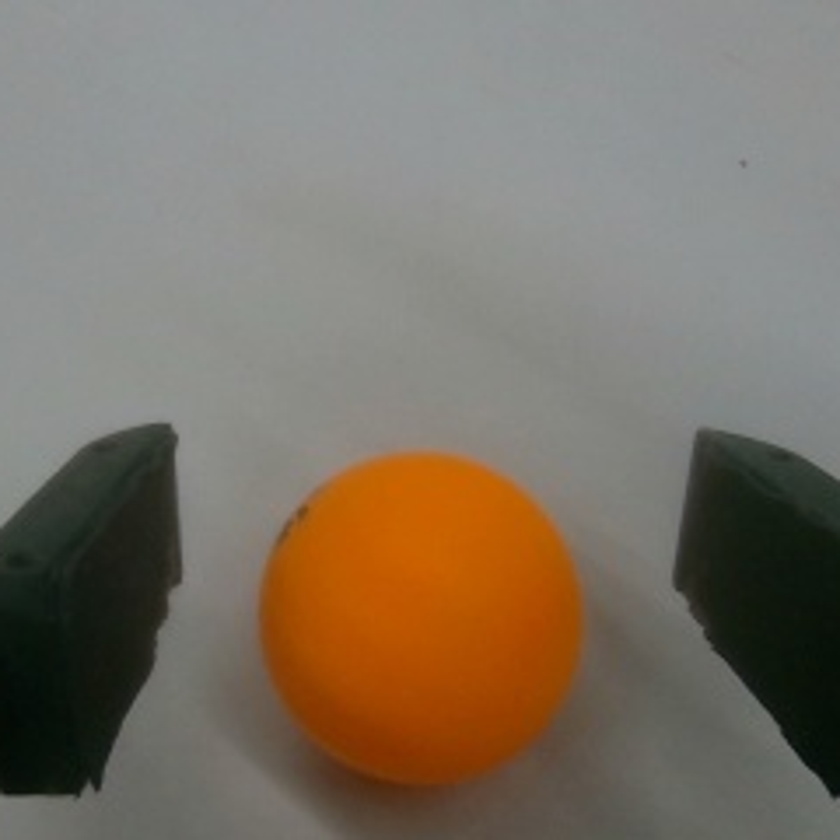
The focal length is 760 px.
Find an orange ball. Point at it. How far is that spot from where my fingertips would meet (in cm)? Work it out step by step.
Where the fingertips would meet: pixel (419, 464), depth ≈ 11.2 cm
Orange ball: pixel (418, 586), depth ≈ 8.6 cm
Forward = object depth - fingertip depth = 8.6 - 11.2 = -2.6 cm
Right of the fingertips ≈ -0.2 cm
Down from the fingertips ≈ 1.2 cm
Total distance = sqrt(forward^2 + right^2 + down^2) = sqrt((-2.6)^2 + (-0.2)^2 + 1.2^2) = 2.9 cm
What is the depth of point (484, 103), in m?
0.18
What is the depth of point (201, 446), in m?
0.14
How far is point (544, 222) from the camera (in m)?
0.17
